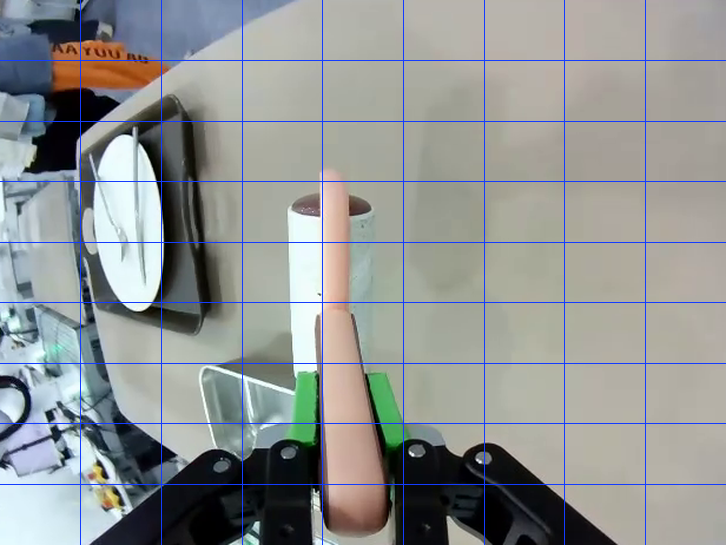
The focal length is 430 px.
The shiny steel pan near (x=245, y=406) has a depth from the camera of 47.8 centimeters.
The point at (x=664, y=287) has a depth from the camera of 22.3 centimeters.
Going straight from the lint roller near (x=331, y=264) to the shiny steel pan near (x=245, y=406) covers 37.0 centimeters.
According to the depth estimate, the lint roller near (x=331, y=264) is 16.9 centimeters from the camera.
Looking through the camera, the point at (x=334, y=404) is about 12.4 centimeters away.
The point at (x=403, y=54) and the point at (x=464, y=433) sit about 30.2 centimeters from each other.
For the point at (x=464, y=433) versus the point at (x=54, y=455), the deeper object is the point at (x=54, y=455).
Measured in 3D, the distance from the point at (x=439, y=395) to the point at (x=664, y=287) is 19.3 centimeters.
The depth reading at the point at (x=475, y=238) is 29.3 centimeters.
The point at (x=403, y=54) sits 29.6 centimeters from the camera.
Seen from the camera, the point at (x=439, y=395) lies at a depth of 33.4 centimeters.
